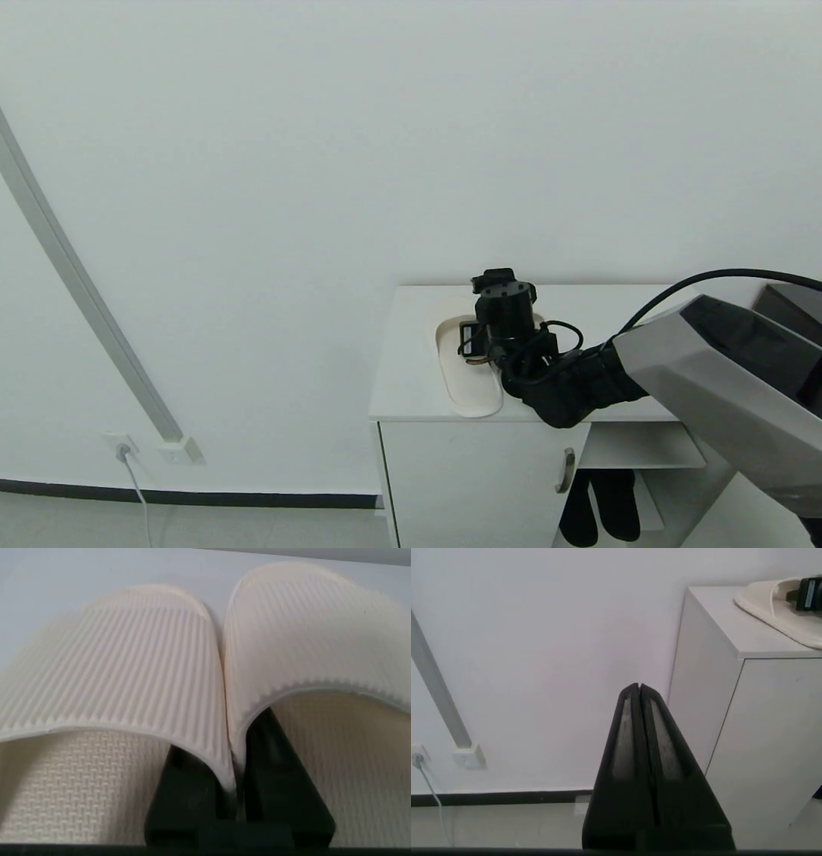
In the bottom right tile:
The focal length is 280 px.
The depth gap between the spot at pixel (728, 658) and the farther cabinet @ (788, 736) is 6.2 cm.
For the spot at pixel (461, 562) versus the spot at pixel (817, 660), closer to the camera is the spot at pixel (817, 660).
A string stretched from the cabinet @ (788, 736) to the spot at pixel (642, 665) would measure 30.2 cm.
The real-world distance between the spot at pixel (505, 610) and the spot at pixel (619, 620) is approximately 20.7 cm.
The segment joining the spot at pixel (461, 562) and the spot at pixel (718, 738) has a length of 48.6 cm.
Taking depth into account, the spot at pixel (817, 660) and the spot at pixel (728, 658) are 9.4 cm apart.
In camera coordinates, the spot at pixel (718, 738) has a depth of 37.6 cm.
